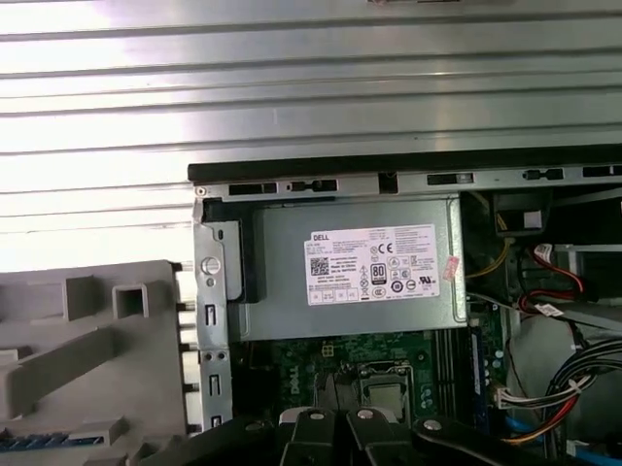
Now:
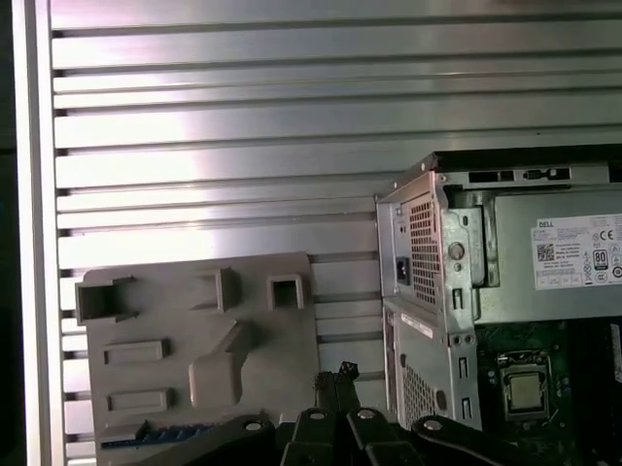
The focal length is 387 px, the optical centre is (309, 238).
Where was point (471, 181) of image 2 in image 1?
[231, 193]
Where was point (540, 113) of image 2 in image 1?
[413, 117]
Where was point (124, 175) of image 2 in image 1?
out of view
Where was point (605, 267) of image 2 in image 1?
[384, 281]
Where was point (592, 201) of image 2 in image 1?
[370, 213]
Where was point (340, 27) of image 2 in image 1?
[207, 34]
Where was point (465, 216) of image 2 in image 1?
[220, 229]
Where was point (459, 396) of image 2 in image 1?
[208, 414]
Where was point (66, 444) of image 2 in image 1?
out of view
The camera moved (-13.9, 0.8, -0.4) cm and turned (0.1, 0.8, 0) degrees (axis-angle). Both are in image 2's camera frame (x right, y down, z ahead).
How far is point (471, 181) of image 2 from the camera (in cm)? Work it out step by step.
Same point in image 1: (231, 193)
Lens distortion: small
Corrected for the turn = (231, 193) rotated by (-0.1, -0.8, 0) degrees = (225, 194)
Parallax in x = 225 - 471 = -246 px
Pixels from centre = 225 - 309 = -84 px
Depth = (focal length * move right - pixels from centre * move ahead) / parallax = (387 * (-13.9) - (-84) * (-0.4)) / (-246) = (-5379.3 - 33.6) / (-246) = -5412.9 / (-246) = 22.0 cm
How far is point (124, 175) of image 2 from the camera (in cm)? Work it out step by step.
Same point in image 1: out of view, so can't triangulate
Depth: about 37.5 cm
